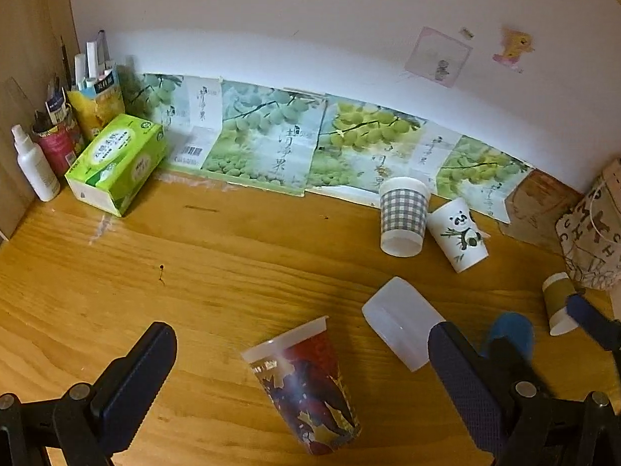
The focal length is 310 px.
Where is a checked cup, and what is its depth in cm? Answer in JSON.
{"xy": [402, 215], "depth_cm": 35.0}
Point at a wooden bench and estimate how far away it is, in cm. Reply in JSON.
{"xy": [209, 263], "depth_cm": 34.2}
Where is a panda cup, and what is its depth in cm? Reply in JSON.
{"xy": [460, 236], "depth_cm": 35.1}
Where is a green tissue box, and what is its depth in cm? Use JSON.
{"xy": [116, 163], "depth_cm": 32.2}
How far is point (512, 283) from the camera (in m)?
0.39
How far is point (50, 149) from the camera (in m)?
0.32
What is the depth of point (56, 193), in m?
0.35
